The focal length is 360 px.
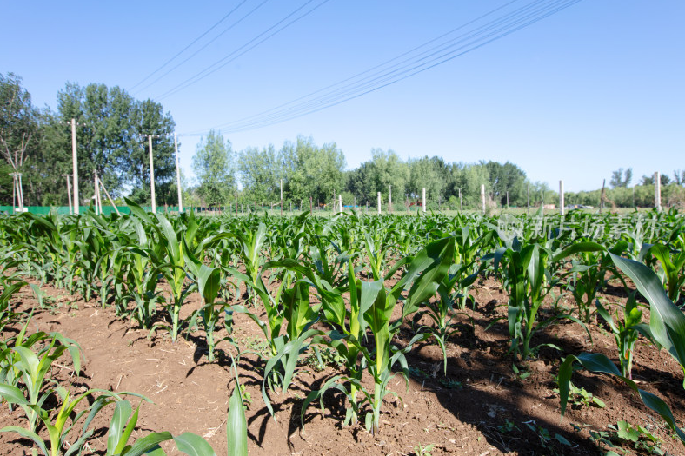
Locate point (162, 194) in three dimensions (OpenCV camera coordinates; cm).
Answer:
(-2698, -507, 5314)

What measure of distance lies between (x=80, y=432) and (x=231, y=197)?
51641 mm

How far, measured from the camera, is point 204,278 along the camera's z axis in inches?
82.1

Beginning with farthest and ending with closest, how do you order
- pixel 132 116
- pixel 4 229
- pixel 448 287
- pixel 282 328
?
pixel 132 116, pixel 4 229, pixel 282 328, pixel 448 287

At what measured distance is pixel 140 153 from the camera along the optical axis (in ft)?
162

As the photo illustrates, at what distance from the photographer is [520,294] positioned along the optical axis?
7.92ft

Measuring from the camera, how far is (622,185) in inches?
2613

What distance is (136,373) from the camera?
2358 millimetres

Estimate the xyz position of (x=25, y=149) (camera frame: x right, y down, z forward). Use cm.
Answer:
(-4372, -1079, 4900)

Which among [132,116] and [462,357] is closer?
[462,357]

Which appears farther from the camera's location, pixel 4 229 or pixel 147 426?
pixel 4 229

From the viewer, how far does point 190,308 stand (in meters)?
3.83

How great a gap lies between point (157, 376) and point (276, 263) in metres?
1.31

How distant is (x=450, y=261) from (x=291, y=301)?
877 mm

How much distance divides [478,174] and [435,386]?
67683 mm

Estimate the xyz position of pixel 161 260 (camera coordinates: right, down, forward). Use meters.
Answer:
(-1.49, 0.26, 2.92)

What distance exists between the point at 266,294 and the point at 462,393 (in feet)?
4.46

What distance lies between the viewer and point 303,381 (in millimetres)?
2233

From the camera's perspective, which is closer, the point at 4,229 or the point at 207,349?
the point at 207,349

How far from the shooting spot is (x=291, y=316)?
1975 millimetres

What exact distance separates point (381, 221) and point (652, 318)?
26.6ft

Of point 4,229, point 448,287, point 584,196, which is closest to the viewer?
point 448,287

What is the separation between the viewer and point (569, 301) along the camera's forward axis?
12.7 feet
